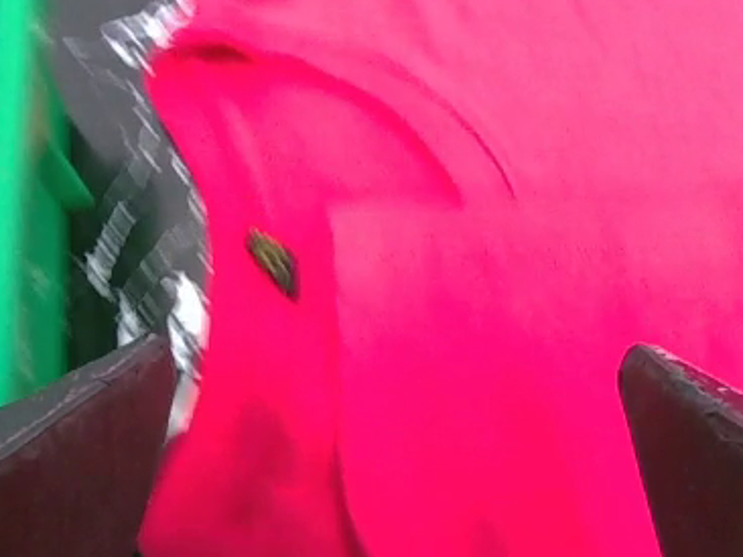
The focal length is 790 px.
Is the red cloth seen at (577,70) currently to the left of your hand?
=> no
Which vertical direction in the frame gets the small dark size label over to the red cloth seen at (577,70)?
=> up
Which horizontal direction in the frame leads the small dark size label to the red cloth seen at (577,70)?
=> right
